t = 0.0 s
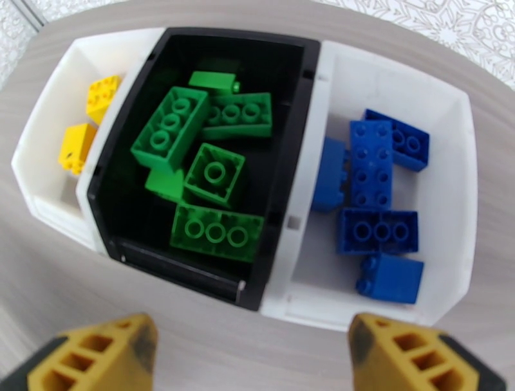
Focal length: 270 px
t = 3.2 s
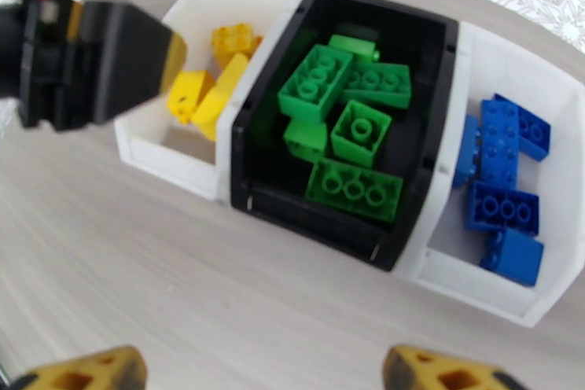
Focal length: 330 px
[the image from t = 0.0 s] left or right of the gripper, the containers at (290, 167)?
right
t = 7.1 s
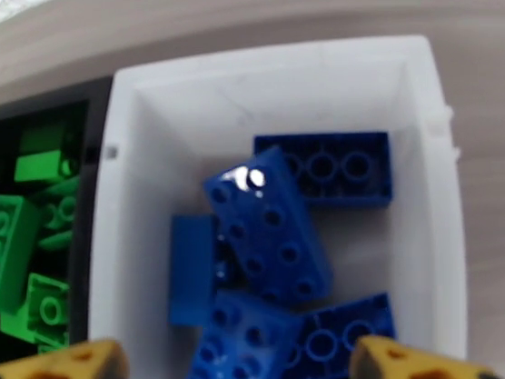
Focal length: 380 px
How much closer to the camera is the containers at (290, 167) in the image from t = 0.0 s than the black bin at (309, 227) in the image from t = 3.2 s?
7.5 cm
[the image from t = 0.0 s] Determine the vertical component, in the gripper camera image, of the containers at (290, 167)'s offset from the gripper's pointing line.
up by 3.5 cm
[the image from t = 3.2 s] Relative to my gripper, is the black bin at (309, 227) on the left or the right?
right
